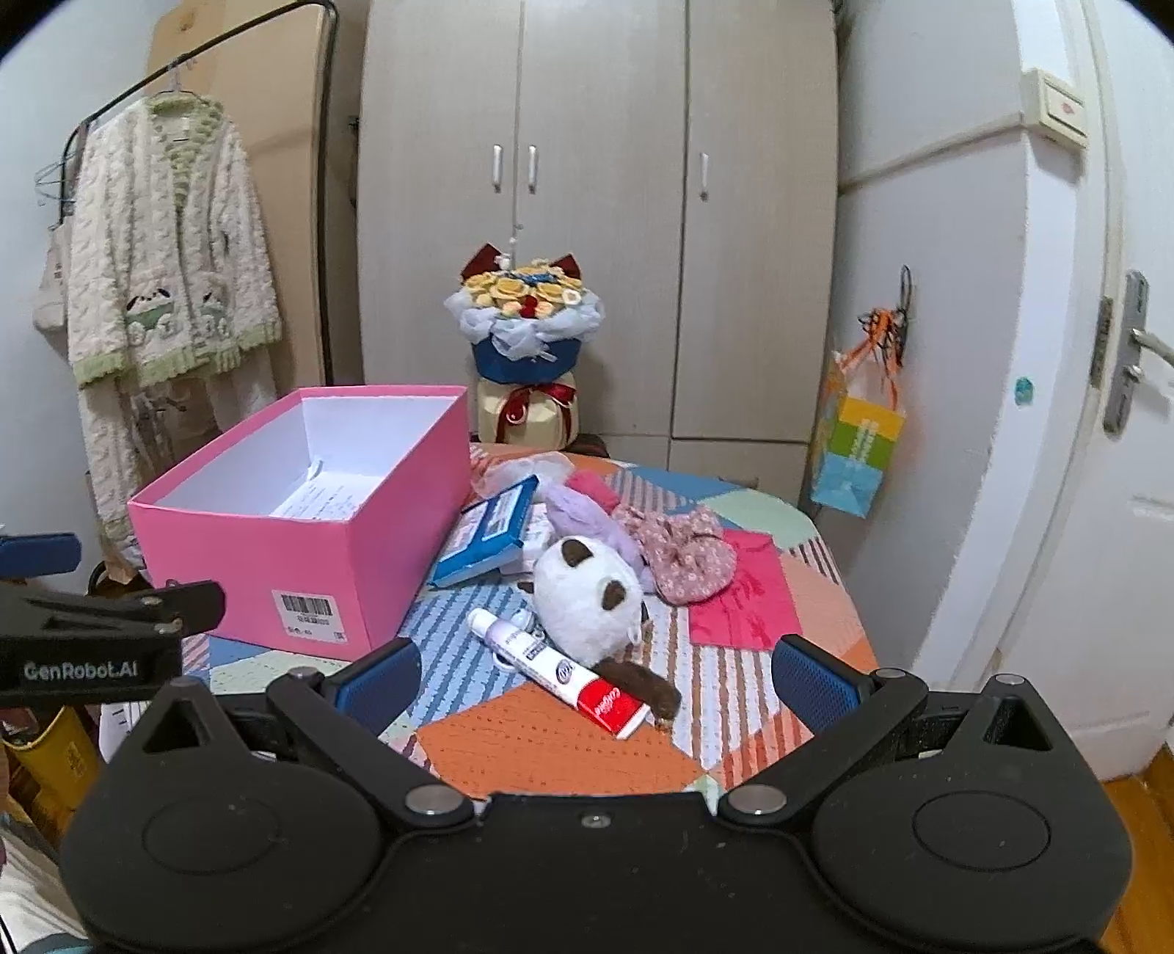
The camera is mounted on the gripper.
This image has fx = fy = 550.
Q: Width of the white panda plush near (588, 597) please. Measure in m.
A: About 0.067 m across.
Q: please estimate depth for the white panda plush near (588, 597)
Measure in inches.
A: 13.1 in from the camera.
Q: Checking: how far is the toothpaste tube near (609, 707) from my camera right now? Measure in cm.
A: 32.0 cm.
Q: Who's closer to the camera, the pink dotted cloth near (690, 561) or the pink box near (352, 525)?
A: The pink box is closest.
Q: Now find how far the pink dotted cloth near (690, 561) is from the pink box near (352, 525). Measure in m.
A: Roughly 0.246 m.
